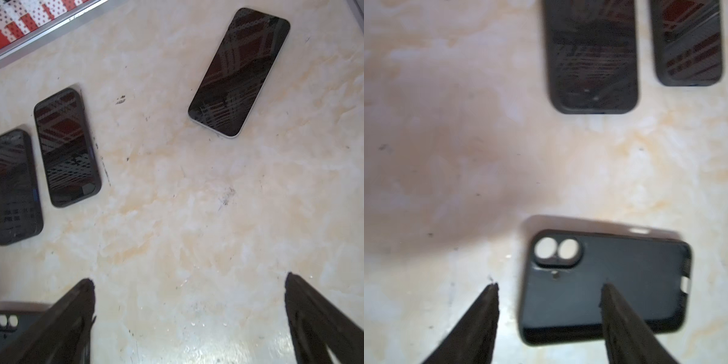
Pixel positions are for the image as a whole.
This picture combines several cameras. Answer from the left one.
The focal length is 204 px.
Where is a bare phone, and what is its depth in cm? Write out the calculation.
Position in the image: (238, 72)
Endpoints: (213, 57), (264, 82)
Span in pixels = √((264 - 213)² + (82 - 57)²) = 57 px
Real span ≈ 7.0 cm
Distance = focal length · real span / span in pixels = 204 · 7.0 / 57 = 25.1 cm
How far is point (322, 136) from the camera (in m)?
0.227
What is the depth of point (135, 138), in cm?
27.2
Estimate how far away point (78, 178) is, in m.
0.271
